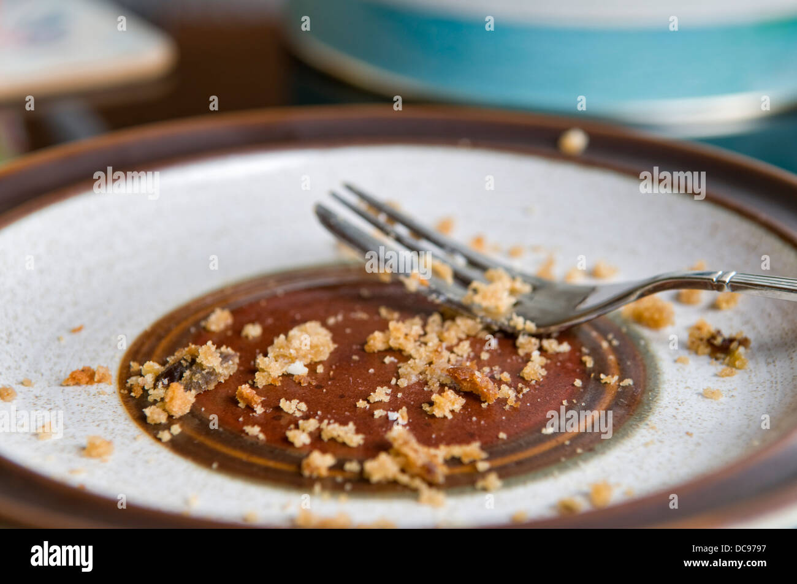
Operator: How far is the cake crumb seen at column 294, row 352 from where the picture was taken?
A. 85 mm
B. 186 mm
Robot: B
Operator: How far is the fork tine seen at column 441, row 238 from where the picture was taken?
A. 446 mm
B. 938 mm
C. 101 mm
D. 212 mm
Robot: D
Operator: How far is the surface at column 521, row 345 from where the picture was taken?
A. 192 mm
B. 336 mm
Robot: A
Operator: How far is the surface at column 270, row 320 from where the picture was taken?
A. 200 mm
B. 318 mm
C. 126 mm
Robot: A
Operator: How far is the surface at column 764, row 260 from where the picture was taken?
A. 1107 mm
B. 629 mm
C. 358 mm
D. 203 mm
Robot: D
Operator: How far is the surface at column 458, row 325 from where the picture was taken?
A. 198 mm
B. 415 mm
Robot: A
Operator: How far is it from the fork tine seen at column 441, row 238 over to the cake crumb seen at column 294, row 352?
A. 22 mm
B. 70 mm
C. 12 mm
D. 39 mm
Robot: D
